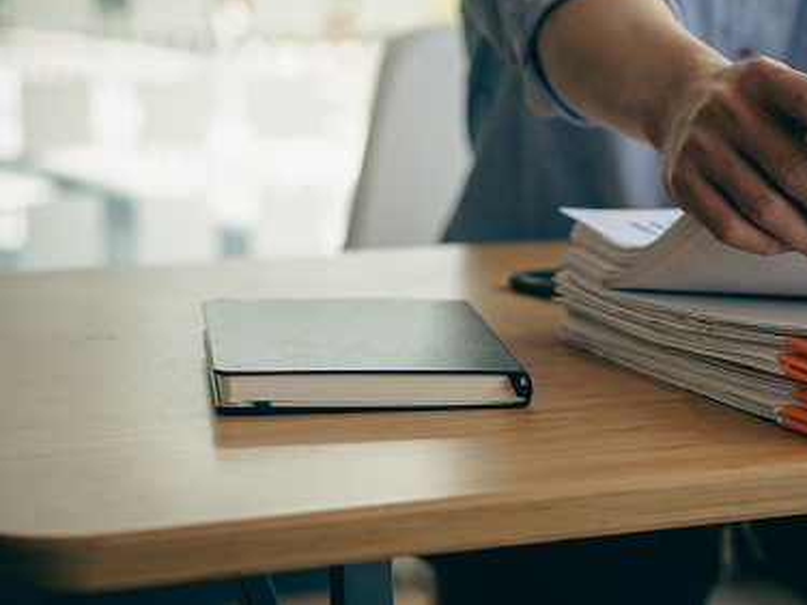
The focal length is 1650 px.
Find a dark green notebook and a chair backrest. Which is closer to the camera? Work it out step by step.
Dark green notebook: at (358, 356), depth ~ 98.6 cm
Chair backrest: at (414, 143), depth ~ 211.3 cm
Depths: 98.6 < 211.3
Answer: dark green notebook
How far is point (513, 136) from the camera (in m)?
1.883
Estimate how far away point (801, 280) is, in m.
1.022
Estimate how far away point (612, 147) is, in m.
1.829
